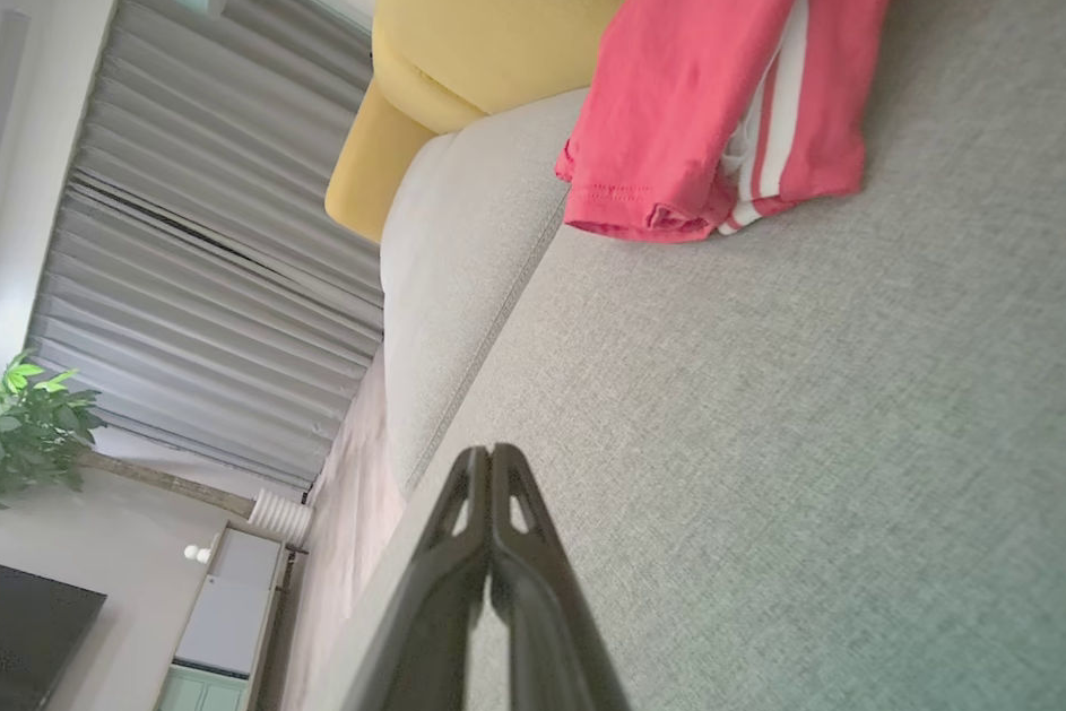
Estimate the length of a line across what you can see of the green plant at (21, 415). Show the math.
True size: about 67.9 cm
Opposite edges: (8, 365), (39, 486)
Apparent size = sqrt((39 - 8)^2 + (486 - 365)^2) = 125 px
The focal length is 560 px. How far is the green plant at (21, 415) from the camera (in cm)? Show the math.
Distance from the camera = focal length * true size / apparent size = 560 * 67.9 / 125 = 304.2 cm
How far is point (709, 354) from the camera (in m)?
0.199
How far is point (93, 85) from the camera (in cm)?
297.8
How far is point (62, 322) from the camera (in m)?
3.468
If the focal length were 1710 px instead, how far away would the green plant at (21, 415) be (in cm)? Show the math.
Distance from the camera = focal length * true size / apparent size = 1710 * 67.9 / 125 = 928.9 cm
